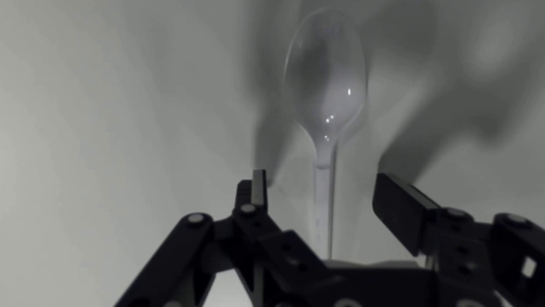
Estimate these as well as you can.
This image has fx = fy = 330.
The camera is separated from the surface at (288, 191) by 17 cm.
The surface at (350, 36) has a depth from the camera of 15 cm.
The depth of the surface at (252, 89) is 16 cm.
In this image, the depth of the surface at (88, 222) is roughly 19 cm.
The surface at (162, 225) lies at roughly 18 cm from the camera.
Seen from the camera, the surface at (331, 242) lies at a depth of 17 cm.
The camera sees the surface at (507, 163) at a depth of 16 cm.
